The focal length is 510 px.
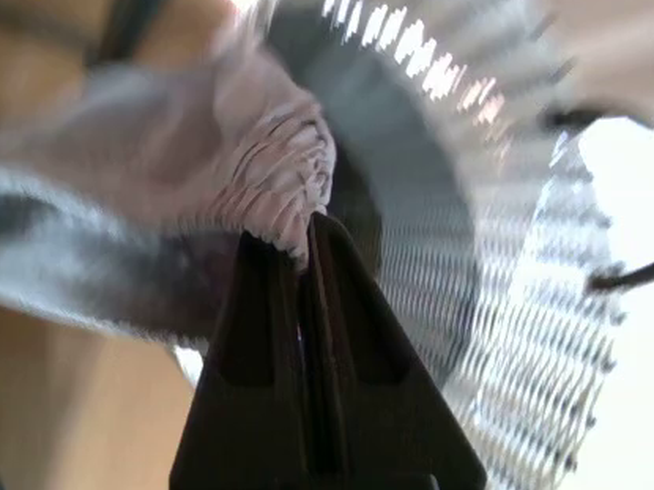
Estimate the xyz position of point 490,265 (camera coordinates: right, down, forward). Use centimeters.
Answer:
(16.3, 2.1, 54.3)

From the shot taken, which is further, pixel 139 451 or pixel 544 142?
pixel 139 451

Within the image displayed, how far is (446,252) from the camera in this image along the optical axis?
59.5 cm

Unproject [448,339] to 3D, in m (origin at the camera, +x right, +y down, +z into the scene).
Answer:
(0.130, 0.103, 0.578)

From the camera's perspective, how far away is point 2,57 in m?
0.547

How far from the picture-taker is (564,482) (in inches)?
17.10

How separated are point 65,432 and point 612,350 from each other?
2.084 feet

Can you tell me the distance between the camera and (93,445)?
0.666m

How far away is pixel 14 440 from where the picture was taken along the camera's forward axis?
0.613 m

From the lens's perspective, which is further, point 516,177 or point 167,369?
point 167,369

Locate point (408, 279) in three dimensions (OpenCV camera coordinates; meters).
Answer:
(0.097, 0.043, 0.642)

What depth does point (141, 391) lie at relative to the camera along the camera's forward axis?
2.266 feet

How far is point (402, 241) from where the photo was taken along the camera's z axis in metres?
0.652

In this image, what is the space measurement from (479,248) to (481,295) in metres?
0.049

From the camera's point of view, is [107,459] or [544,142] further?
[107,459]

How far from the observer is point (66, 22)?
0.572m

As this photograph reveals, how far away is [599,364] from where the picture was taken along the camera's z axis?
1.462ft

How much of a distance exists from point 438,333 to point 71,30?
556 mm

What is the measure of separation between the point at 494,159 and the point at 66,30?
0.501 meters

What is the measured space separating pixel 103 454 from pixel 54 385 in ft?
0.408

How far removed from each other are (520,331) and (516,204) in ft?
0.393
